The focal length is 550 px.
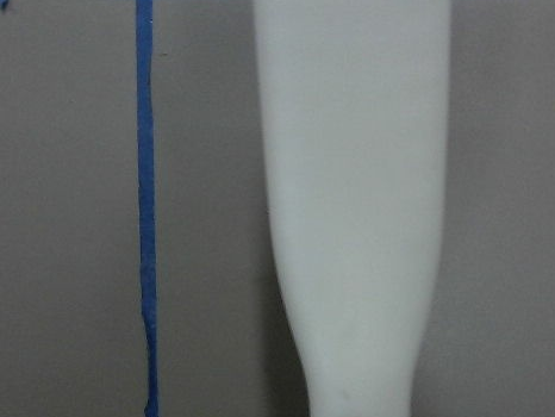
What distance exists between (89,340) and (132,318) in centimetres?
3.2

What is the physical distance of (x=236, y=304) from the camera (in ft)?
1.12

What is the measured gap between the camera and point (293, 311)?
0.19 m

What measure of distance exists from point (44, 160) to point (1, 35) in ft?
0.25

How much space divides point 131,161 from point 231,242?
0.254 feet

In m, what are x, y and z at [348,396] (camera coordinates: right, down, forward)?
(0.024, 0.063, 0.183)

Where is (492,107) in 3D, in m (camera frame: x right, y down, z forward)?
(0.124, -0.058, 0.313)

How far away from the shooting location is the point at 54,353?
0.36 metres

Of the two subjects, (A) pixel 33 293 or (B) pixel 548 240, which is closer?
(B) pixel 548 240

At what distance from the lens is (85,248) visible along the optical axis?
34.7 centimetres

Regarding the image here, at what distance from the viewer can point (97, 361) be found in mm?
355

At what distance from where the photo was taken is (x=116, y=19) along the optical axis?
0.33 metres

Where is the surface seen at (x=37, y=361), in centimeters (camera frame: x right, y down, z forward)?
(-15.4, 9.8, 35.9)

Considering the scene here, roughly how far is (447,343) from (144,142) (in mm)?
221

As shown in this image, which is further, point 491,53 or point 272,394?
point 272,394

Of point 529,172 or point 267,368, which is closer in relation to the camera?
point 529,172

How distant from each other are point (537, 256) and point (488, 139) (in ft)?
0.25

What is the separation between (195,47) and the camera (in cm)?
32.7

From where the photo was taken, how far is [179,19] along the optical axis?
1.070 ft

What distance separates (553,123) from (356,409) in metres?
0.22

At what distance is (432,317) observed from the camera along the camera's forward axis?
1.085 feet
